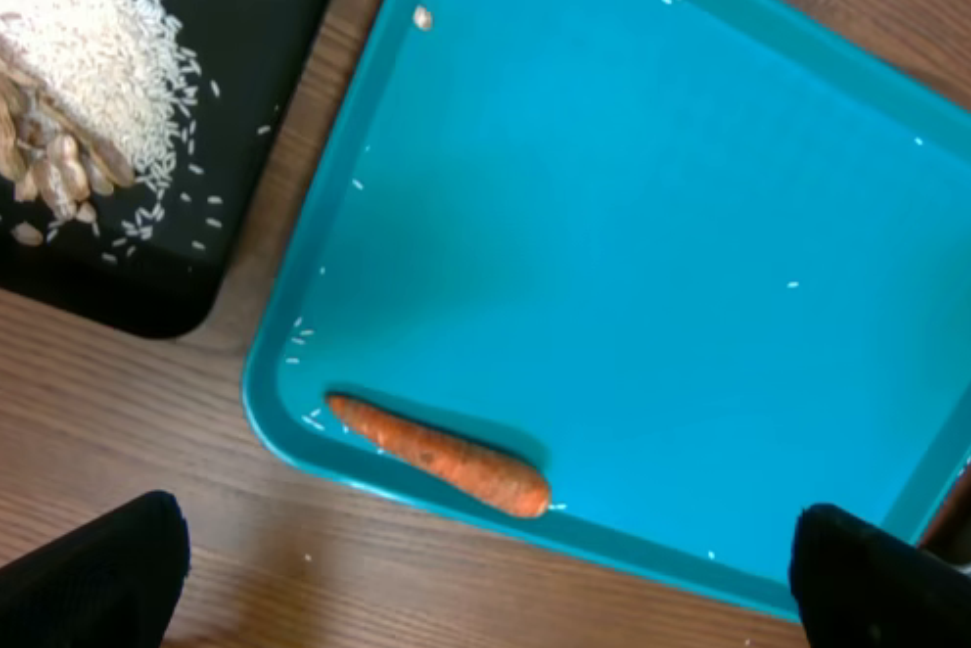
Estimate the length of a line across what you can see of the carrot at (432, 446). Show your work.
True span ≈ 12.5 cm
Endpoints: (329, 395), (546, 504)
Span in the image = √((546 - 329)² + (504 - 395)²) = 243 px
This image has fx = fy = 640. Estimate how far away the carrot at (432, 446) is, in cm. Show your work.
Distance from the camera = focal length · true span / span in the image = 640 · 12.5 / 243 = 32.9 cm
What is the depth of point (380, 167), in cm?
30.1
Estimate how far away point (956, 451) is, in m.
0.384
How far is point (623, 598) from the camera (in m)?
0.395
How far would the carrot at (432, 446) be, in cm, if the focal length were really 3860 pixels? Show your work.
Distance from the camera = focal length · true span / span in the image = 3860 · 12.5 / 243 = 198.6 cm
